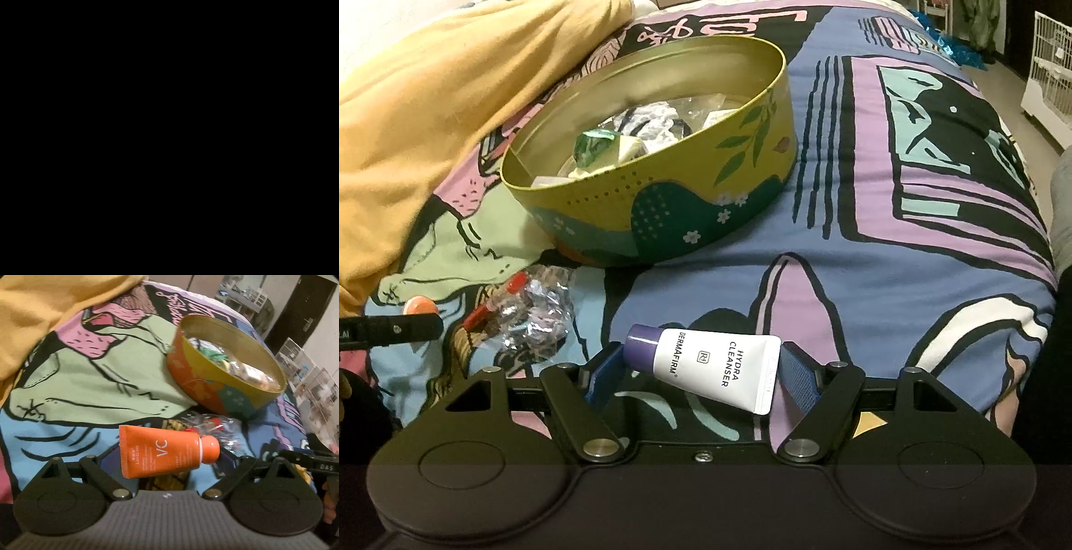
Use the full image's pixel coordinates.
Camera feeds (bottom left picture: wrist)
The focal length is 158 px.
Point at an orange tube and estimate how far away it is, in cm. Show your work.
Position in the image: (160, 454)
Edges: (168, 429), (170, 473)
Apparent size = sqrt((170 - 168)^2 + (473 - 429)^2) = 44 px
Real size: about 3.5 cm
Distance = focal length * real size / apparent size = 158 * 3.5 / 44 = 12.6 cm
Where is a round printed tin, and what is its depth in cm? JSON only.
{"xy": [190, 376], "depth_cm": 25.4}
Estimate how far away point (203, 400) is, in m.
0.263
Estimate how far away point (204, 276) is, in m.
1.481
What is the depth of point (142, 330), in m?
0.345
